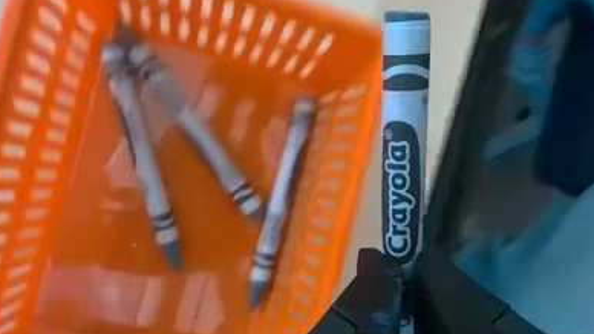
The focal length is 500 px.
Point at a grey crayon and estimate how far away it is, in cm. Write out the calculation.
Location: (114, 52)
Endpoints: (108, 43), (177, 269)
Apparent size = sqrt((177 - 108)^2 + (269 - 43)^2) = 236 px
Real size: about 9.0 cm
Depth = focal length * real size / apparent size = 500 * 9.0 / 236 = 19.1 cm
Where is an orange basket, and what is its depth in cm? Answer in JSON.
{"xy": [58, 296], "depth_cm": 19.0}
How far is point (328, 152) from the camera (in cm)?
19.0
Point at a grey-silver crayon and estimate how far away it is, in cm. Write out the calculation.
Location: (153, 75)
Endpoints: (132, 47), (259, 213)
Apparent size = sqrt((259 - 132)^2 + (213 - 47)^2) = 209 px
Real size: about 8.0 cm
Depth = focal length * real size / apparent size = 500 * 8.0 / 209 = 19.1 cm
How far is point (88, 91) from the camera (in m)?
0.187
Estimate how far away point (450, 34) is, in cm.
23.7
